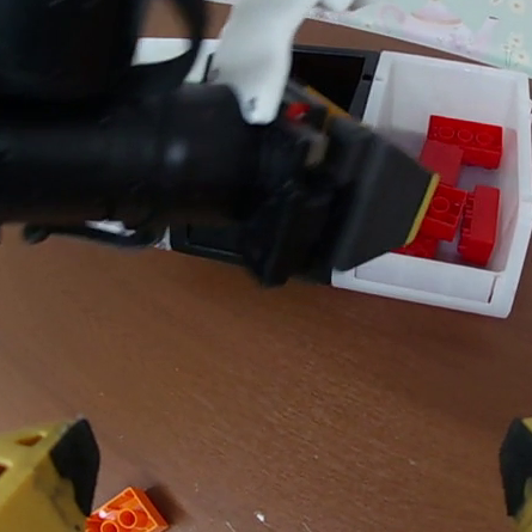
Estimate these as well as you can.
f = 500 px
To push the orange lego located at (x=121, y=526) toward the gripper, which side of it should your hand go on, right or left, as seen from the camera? left
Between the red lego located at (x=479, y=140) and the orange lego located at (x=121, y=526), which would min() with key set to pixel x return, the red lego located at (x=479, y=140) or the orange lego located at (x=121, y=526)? the orange lego
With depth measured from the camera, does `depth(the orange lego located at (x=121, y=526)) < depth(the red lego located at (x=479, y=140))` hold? yes
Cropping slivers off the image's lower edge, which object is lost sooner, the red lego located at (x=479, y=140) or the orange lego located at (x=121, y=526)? the orange lego
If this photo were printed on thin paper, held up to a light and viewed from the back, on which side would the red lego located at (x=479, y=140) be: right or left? left
